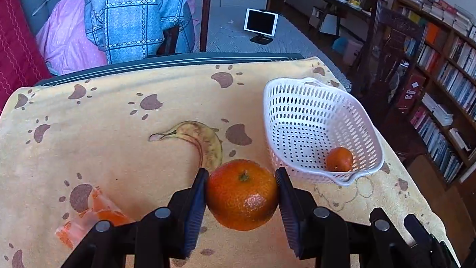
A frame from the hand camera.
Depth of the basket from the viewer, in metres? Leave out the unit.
0.343

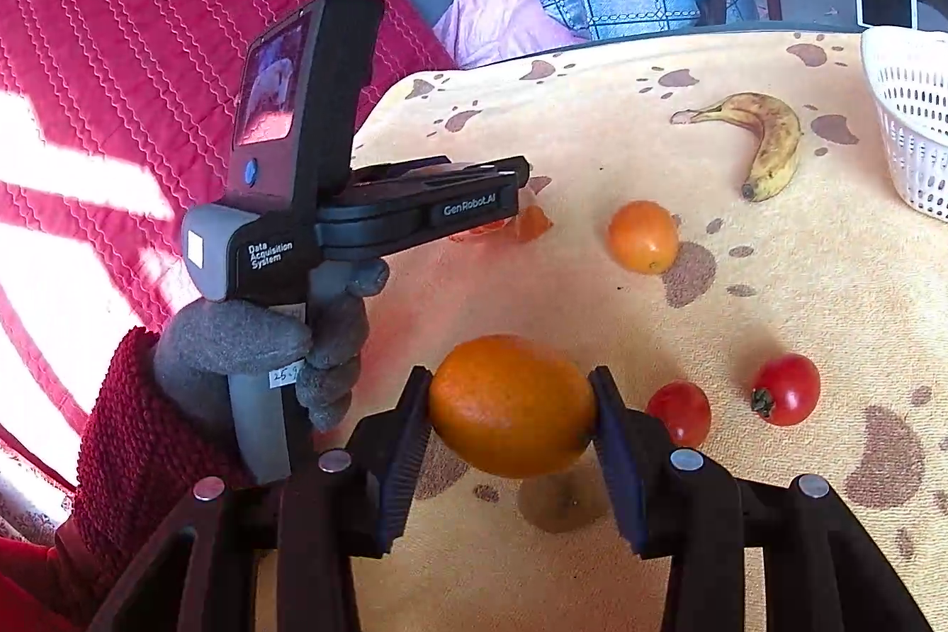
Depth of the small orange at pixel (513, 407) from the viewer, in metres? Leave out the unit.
0.102

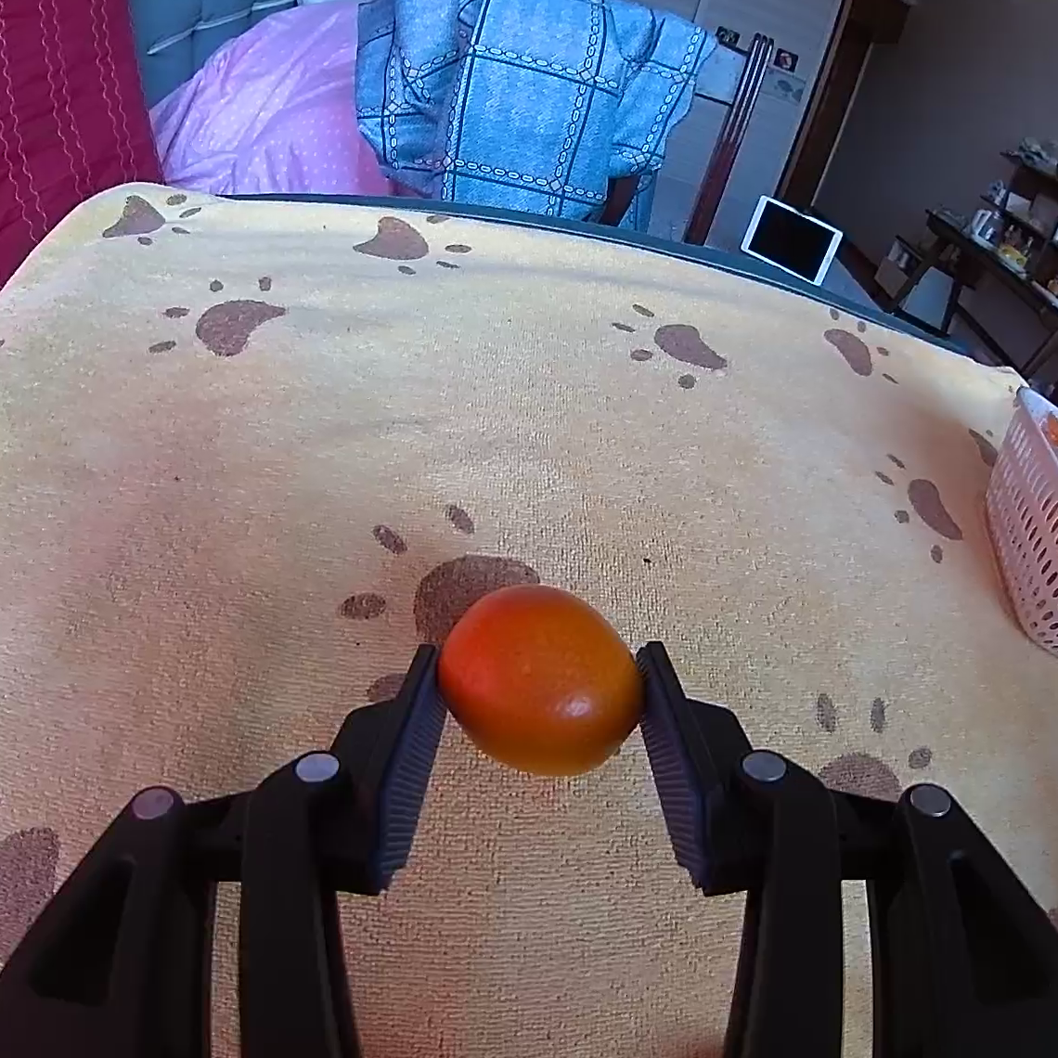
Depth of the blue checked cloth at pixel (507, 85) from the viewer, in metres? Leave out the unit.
0.444

